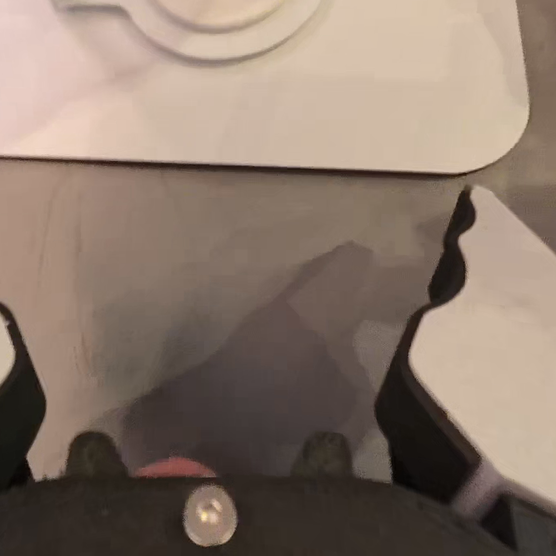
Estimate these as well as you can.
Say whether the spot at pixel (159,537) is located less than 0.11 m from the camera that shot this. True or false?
True

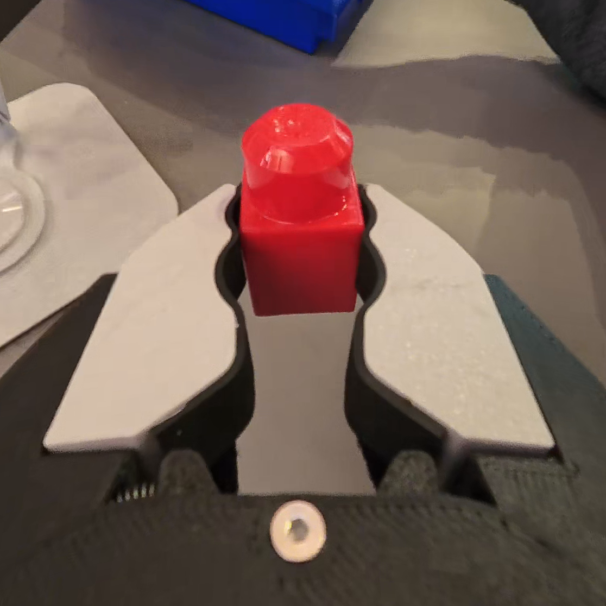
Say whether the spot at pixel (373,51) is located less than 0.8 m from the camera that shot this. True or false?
True

